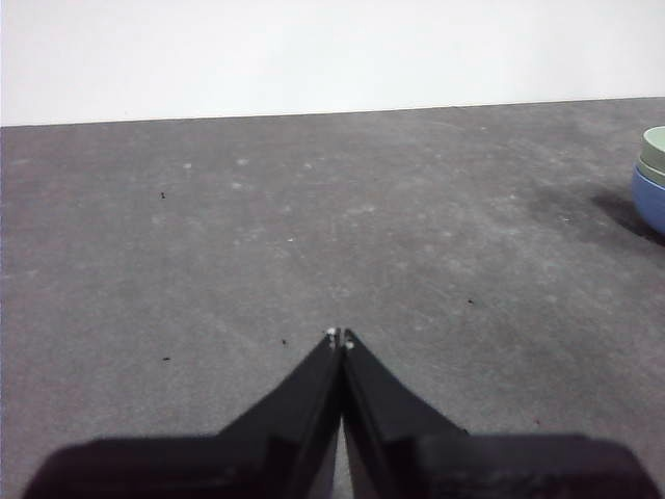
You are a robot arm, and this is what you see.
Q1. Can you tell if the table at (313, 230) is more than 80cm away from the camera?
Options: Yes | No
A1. No

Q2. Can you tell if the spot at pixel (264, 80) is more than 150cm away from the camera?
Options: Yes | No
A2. No

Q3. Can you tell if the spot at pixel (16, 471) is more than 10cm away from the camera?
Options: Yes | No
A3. Yes

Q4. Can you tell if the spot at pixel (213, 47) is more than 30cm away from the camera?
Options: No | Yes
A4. Yes

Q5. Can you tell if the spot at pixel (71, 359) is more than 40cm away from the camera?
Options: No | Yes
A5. No

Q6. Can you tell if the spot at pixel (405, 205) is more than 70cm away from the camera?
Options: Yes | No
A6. No

